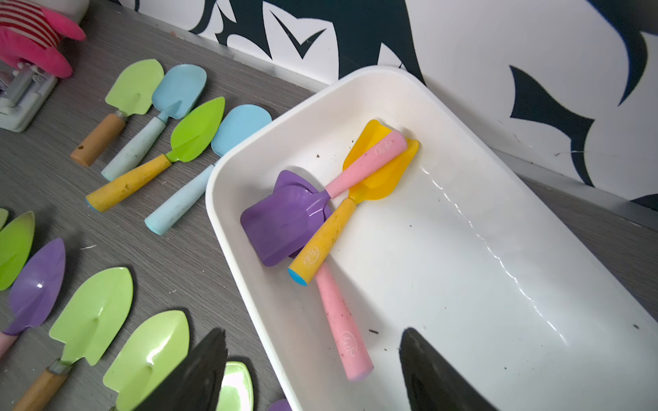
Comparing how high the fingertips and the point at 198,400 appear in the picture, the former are higher.
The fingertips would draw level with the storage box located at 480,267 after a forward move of 12.8 cm.
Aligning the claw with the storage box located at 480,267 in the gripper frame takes 17.0 cm right and 7.3 cm down.
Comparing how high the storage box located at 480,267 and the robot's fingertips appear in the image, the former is higher.
